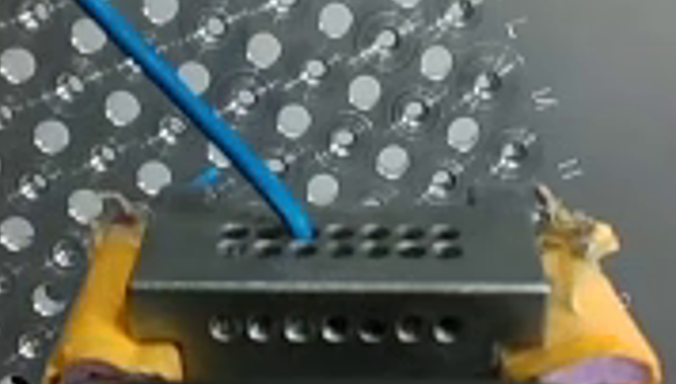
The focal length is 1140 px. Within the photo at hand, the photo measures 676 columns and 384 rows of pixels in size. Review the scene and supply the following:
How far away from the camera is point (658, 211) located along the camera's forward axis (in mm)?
338

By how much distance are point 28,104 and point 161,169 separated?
4.1cm

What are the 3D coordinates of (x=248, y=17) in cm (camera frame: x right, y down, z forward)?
(-2.5, -4.9, 32.2)

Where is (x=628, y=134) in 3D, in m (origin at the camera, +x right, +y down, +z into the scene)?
(0.084, -0.017, 0.332)

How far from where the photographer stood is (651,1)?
32.4 centimetres

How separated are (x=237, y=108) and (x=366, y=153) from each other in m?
0.04

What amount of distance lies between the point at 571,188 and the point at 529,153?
0.02m

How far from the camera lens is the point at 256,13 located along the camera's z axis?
12.69 inches

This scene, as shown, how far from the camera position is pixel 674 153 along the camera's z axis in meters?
0.33

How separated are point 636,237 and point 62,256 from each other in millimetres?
170

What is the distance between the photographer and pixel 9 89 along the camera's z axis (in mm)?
326

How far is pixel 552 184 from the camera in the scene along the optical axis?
13.21 inches

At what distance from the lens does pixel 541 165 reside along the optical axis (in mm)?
334

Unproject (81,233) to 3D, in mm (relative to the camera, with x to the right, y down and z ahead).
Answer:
(-75, 12, 334)

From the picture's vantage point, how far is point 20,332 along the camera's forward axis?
1.116 ft

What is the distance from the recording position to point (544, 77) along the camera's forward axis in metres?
0.33
